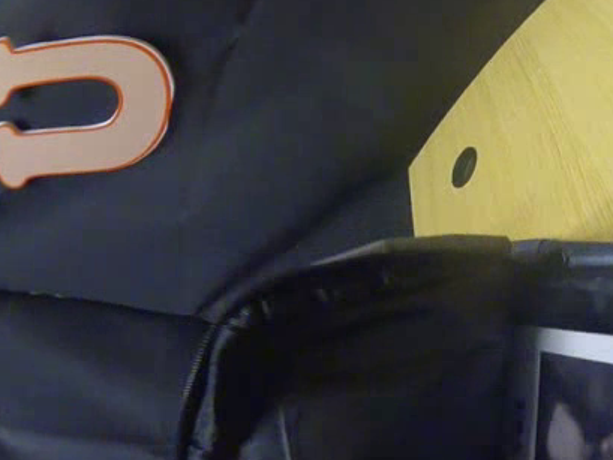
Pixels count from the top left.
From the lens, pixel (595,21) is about 365 mm away.
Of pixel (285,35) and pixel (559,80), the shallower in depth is pixel (559,80).
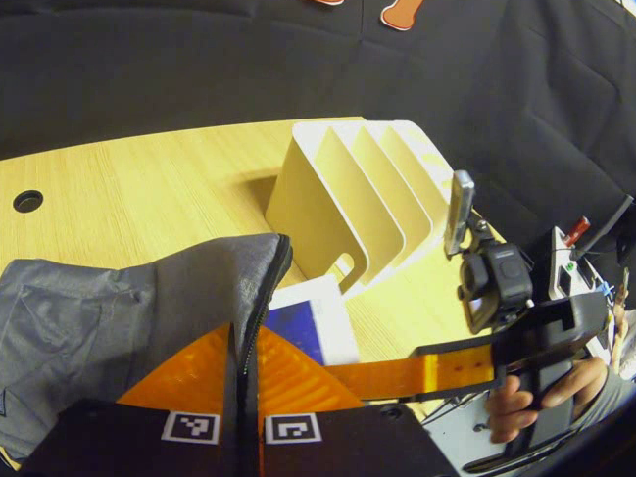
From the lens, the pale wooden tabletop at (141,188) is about 463 mm away.
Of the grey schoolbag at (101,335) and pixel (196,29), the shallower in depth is the grey schoolbag at (101,335).
